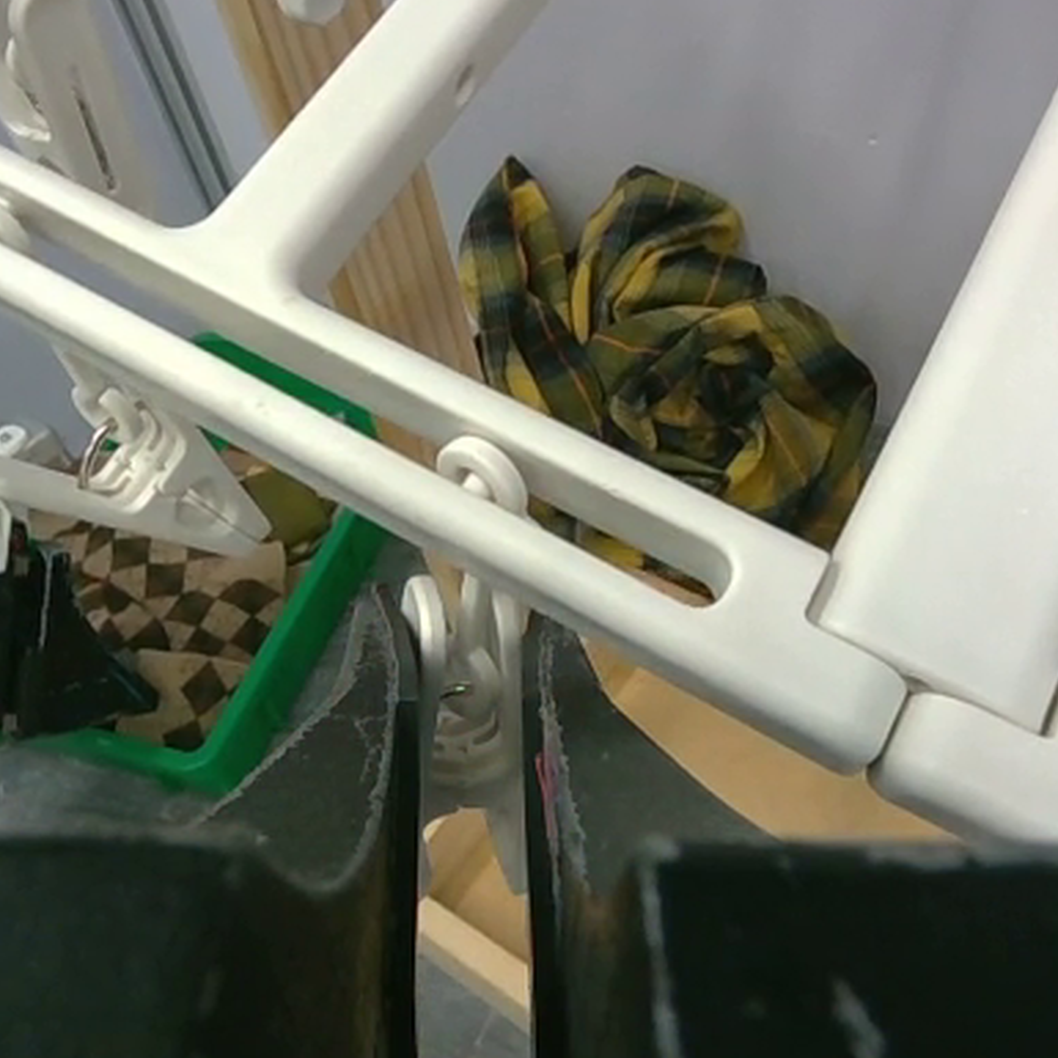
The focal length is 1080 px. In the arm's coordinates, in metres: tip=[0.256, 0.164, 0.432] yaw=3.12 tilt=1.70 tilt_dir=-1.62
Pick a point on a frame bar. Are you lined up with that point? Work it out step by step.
Frame bar: pixel (452, 413)
Spot straight below the gripper: (483, 636)
Offset right in the image ≈ 0.005 m (measured parallel to the ground, though from here the point appears left of the landing spot)
Offset up in the image ≈ -0.004 m
Image right, in the arm's axes = (cos(yaw), sin(yaw)) = (cos(3.12), sin(3.12)) = (-1.000, 0.022)
Image up, in the arm's axes = (-sin(yaw), cos(yaw)) = (-0.022, -1.000)
Move = offset right · image right + offset up · image up = 0.005 · (-1.000, 0.022) + (-0.004) · (-0.022, -1.000) = (-0.005, 0.004) m
New position = tip + move = (0.256, 0.164) + (-0.005, 0.004) = (0.251, 0.168) m
Distance to move = √((-0.005)² + 0.004²) = 0.006 m
Lined up (within 0.02 m)? 0.006 < 0.02, so yes
